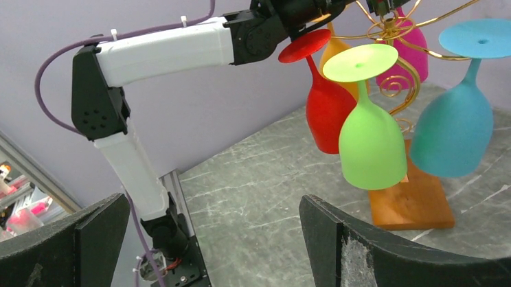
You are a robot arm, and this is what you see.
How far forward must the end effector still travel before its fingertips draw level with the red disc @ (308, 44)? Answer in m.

Approx. 0.291 metres.

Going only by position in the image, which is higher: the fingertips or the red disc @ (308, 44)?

The red disc @ (308, 44).

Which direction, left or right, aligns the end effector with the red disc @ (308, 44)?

right

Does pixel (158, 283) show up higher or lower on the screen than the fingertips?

Lower.

